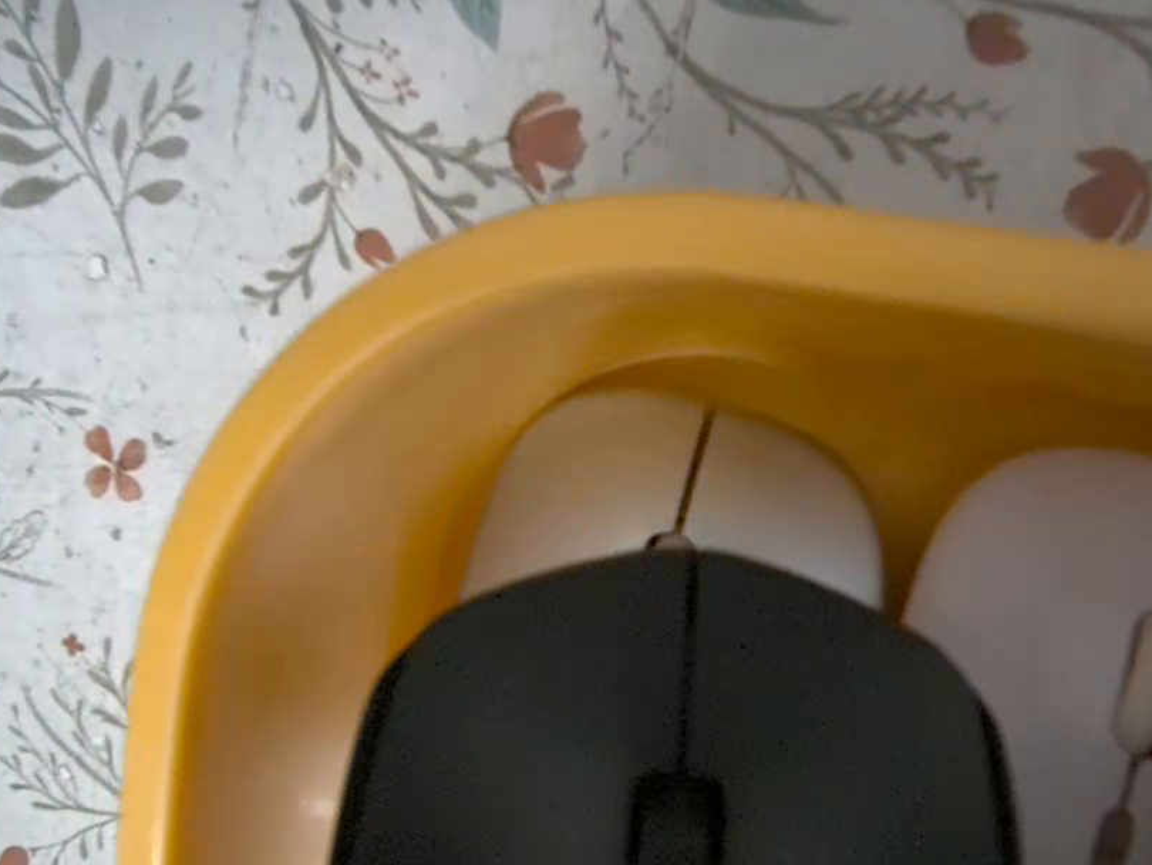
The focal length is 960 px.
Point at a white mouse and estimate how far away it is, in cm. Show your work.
Location: (637, 465)
Edges: (492, 492), (864, 502)
Size in pixels = sqrt((864 - 492)^2 + (502 - 492)^2) = 372 px
True size: about 4.9 cm
Distance from the camera = focal length * true size / size in pixels = 960 * 4.9 / 372 = 12.6 cm
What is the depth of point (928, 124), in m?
0.131
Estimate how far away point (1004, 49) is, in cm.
12.8
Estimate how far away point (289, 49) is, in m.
0.146
